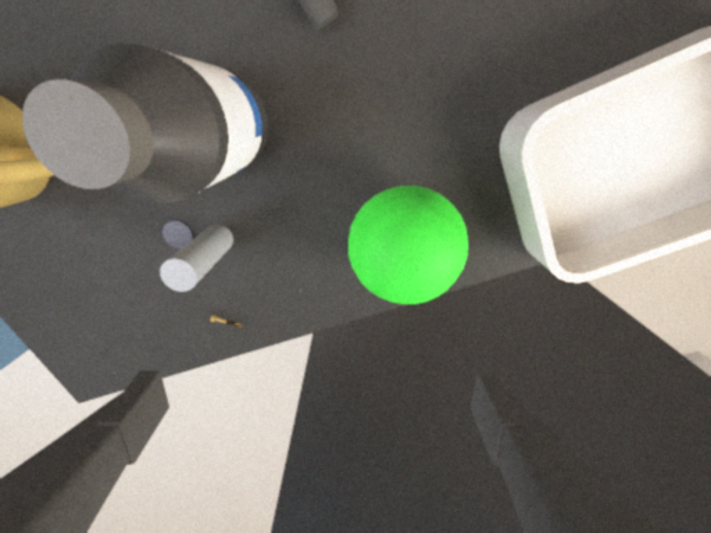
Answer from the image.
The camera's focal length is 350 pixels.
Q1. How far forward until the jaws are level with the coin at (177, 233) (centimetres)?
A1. Around 13.6 cm

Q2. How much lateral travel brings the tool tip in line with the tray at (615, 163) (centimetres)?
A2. 16.7 cm to the right

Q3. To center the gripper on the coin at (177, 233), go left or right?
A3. Left

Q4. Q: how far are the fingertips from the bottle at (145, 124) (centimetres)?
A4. Around 10.1 cm

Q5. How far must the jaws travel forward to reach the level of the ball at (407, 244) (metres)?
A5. Around 0.071 m

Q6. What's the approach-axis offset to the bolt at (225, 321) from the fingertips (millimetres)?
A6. Around 135 mm

